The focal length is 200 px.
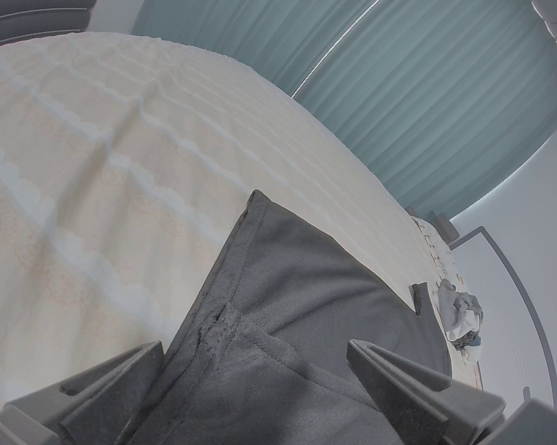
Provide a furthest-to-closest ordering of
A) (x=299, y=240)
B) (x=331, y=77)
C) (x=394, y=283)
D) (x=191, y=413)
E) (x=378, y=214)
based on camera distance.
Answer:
(x=331, y=77) > (x=378, y=214) > (x=394, y=283) > (x=299, y=240) > (x=191, y=413)

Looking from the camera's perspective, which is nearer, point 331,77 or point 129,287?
point 129,287

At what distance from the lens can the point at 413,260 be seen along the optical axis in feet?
1.950

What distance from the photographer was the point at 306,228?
220mm

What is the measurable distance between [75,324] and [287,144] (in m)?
0.412

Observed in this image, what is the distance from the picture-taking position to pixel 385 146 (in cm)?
150.1

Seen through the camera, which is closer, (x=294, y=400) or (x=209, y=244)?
(x=294, y=400)

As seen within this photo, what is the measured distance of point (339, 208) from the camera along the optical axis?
0.364 meters

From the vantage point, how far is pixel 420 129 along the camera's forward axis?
1361mm

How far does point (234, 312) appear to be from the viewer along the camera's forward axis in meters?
0.113

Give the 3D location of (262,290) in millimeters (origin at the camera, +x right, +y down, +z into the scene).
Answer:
(-11, 49, 137)

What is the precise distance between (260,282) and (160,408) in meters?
0.100

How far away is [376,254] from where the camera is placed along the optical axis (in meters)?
0.362

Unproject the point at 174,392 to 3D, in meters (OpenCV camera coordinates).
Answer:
(-0.047, 0.079, 0.066)

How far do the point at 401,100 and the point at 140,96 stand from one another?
5.631 ft

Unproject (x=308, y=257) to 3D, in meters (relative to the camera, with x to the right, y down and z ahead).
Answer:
(0.030, 0.034, 0.197)

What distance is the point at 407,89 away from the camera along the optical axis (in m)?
1.220

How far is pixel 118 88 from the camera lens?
0.590 feet

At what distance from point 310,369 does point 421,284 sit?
18.49 inches

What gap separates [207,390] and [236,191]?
0.167 meters

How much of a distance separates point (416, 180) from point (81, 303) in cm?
204.8

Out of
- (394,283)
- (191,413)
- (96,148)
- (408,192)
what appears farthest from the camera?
(408,192)

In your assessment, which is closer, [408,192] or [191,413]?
[191,413]
